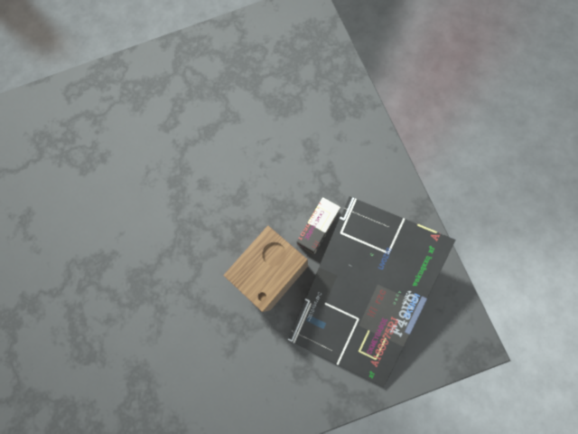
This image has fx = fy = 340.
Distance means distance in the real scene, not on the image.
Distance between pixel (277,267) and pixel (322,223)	8.7 centimetres
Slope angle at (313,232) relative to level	0°
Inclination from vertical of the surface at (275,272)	90°
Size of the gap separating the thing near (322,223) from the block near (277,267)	1.1 centimetres
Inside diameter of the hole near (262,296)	0.9 centimetres
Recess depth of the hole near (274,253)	0.4 centimetres
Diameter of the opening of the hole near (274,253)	2.5 centimetres
